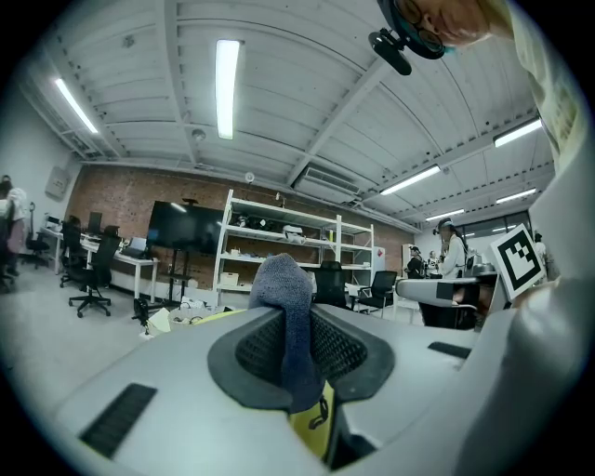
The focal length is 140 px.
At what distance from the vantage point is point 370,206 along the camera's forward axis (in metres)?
4.214

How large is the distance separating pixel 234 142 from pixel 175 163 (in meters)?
1.399

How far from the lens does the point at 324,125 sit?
169.6cm

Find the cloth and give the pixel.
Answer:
(288, 321)

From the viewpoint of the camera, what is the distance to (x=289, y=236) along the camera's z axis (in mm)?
2274

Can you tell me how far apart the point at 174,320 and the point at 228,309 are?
0.677 m

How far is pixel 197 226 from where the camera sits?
196.2 cm

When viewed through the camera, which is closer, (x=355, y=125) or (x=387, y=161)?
(x=355, y=125)

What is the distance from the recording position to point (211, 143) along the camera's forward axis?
2122mm

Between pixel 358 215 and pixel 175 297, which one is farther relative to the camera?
pixel 358 215

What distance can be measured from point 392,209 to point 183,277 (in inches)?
228.30

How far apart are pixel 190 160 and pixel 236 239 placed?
1999 millimetres

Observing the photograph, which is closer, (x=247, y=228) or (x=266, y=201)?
(x=247, y=228)

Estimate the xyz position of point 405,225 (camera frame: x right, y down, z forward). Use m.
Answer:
(3.986, -0.372, 4.364)

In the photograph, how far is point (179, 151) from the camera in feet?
7.076

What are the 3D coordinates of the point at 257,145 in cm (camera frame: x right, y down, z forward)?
(-69.1, -161.6, 223.0)

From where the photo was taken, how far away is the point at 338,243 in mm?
2646

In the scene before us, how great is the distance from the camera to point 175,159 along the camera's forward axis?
2215 mm
